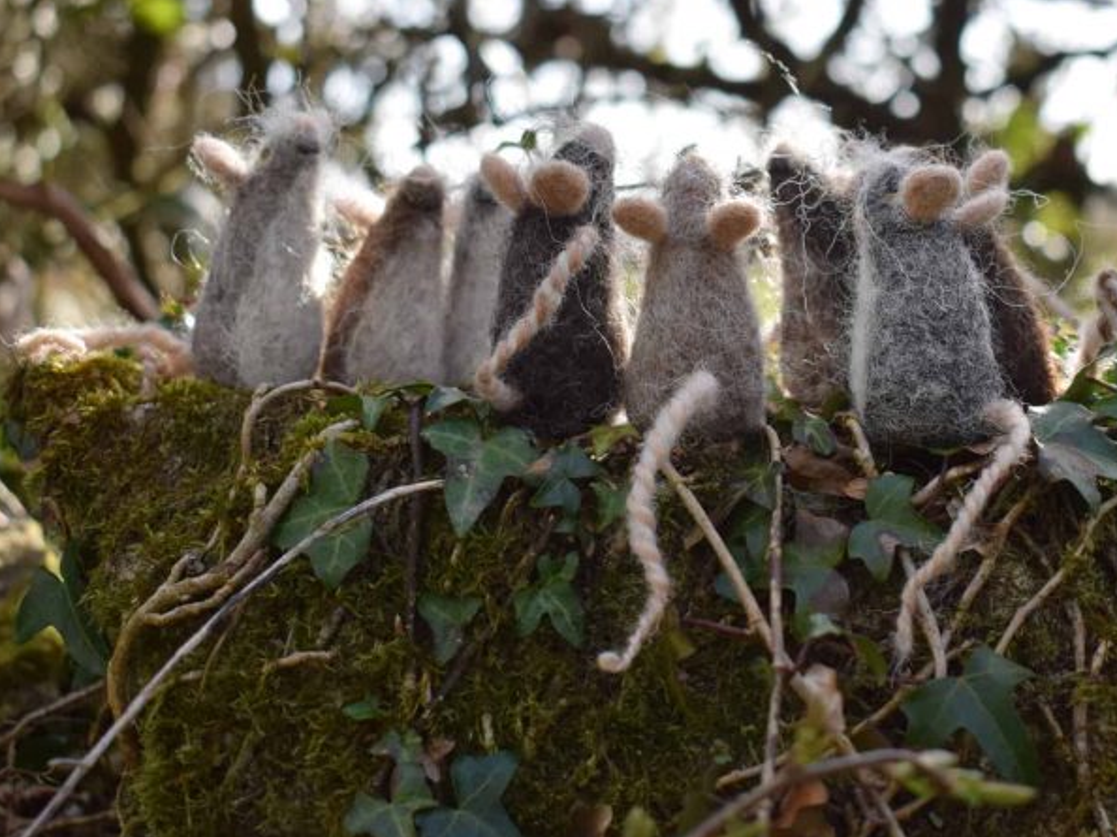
the grey felted mouse at 555,290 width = 0.028 metres
length (the grey felted mouse at 555,290) = 0.076 metres
grip width for the ivy leaf at 322,506 = 0.020 metres
Distance (the grey felted mouse at 555,290, the twig at 140,708) = 0.132 metres
